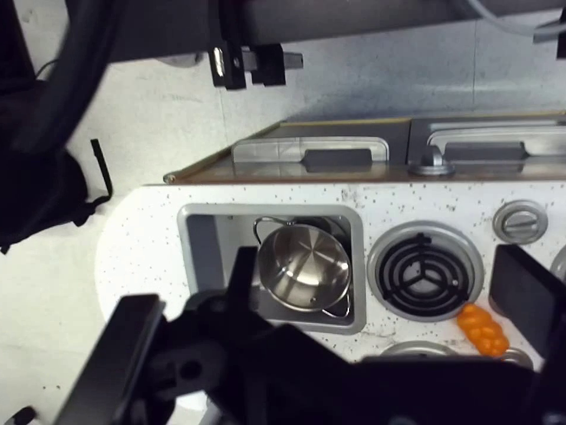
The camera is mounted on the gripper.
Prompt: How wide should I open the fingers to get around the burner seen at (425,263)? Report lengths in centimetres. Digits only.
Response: 12.8

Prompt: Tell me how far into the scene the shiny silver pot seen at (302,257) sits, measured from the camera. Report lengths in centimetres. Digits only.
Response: 58.5

